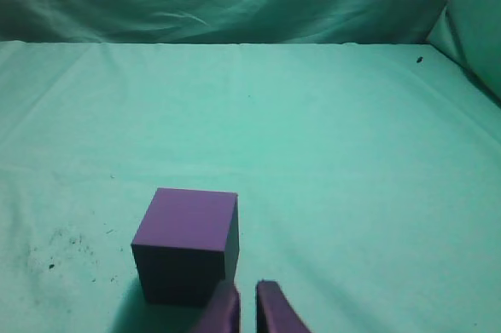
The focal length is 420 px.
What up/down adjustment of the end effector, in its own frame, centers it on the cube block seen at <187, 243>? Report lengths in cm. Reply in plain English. The up/down move of the end effector in its own frame that lines it up with the cube block seen at <187, 243> is 5.7 cm down.
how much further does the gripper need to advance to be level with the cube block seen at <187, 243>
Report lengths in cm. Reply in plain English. Along where the gripper points, the separation between its tips and the cube block seen at <187, 243> is 11.0 cm.
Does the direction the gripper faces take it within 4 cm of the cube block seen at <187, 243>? no
